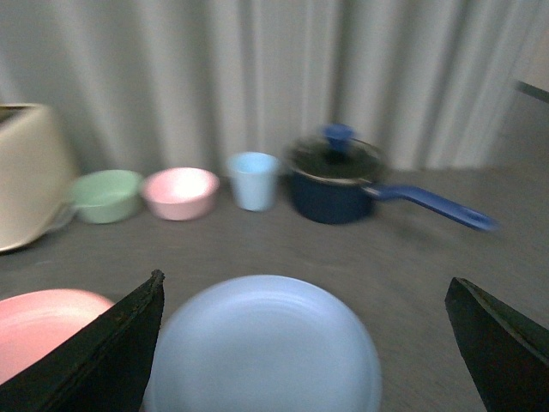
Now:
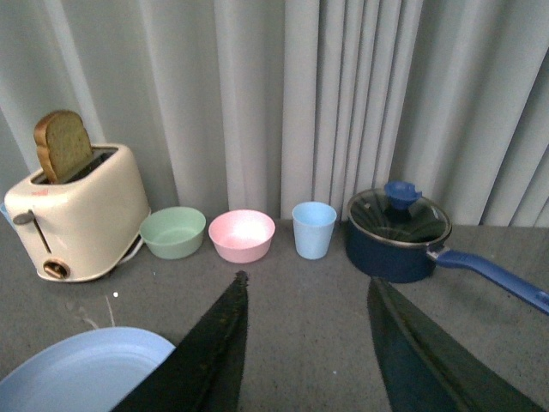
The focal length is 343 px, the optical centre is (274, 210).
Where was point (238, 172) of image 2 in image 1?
[171, 127]
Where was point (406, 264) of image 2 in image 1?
[347, 204]
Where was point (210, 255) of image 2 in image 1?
[149, 215]
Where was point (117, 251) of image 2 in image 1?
[42, 218]
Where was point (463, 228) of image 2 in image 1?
[401, 172]
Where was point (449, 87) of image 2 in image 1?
[378, 24]
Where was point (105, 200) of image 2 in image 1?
[20, 160]
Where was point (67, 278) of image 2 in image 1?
out of view
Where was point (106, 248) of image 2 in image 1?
[28, 214]
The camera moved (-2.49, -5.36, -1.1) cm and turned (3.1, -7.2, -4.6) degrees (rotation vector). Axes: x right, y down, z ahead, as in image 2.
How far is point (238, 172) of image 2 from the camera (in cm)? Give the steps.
Match in image 1: (171, 127)
Lens distortion: small
Corrected for the turn = (171, 127) rotated by (-3.1, 7.2, 4.6) degrees = (223, 142)
Shift in y = 142 - 172 = -30 px
Pixels from centre = 142 - 210 = -68 px
Depth = (focal length * move down - pixels from centre * move ahead) / shift = (343 * (-5.36) - (-68) * (-1.1)) / (-30) = (-1838.48 - 74.8) / (-30) = -1913.28 / (-30) = 63.8 cm
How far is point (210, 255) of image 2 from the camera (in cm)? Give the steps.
Match in image 1: (149, 215)
Lens distortion: small
Corrected for the turn = (149, 215) rotated by (-3.1, 7.2, 4.6) degrees = (195, 225)
Shift in y = 225 - 255 = -30 px
Pixels from centre = 225 - 210 = 15 px
Depth = (focal length * move down - pixels from centre * move ahead) / shift = (343 * (-5.36) - 15 * (-1.1)) / (-30) = (-1838.48 - (-16.5)) / (-30) = -1821.98 / (-30) = 60.7 cm
